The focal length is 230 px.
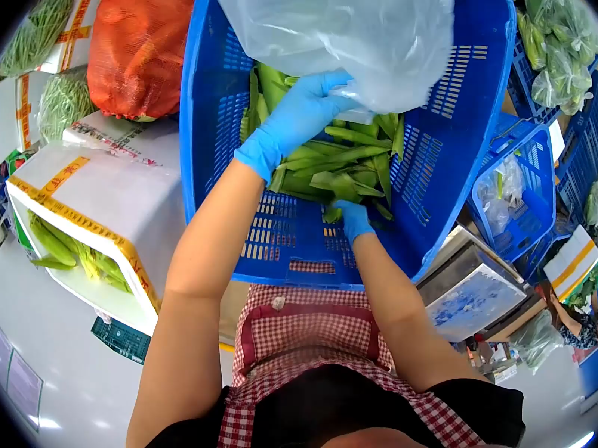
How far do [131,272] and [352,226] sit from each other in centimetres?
42.5

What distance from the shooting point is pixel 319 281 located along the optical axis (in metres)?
0.447

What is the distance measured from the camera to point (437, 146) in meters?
0.387

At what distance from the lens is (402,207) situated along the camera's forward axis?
0.508 m

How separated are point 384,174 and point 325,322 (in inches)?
15.58

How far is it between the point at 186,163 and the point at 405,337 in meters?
0.394

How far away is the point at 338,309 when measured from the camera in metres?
0.476

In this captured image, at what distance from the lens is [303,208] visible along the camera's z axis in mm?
631

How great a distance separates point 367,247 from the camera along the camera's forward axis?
1.355 feet

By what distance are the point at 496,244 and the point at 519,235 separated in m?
0.170

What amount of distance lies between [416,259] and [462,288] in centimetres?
31.2

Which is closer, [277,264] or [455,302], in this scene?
[277,264]

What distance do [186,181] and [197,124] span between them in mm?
83

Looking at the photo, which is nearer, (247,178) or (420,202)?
(247,178)

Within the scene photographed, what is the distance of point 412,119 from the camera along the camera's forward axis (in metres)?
0.482

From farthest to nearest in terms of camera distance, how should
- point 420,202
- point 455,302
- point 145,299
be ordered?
1. point 455,302
2. point 420,202
3. point 145,299

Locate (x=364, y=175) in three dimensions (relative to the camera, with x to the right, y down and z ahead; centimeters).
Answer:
(17.1, -12.8, 57.8)

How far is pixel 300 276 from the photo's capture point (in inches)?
17.73

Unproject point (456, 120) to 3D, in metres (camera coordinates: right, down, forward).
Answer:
(0.289, -0.192, 0.320)

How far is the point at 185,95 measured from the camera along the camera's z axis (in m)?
0.234

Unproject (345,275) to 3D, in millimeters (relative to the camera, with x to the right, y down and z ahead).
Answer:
(95, 107, 465)

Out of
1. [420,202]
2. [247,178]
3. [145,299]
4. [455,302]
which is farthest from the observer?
[455,302]
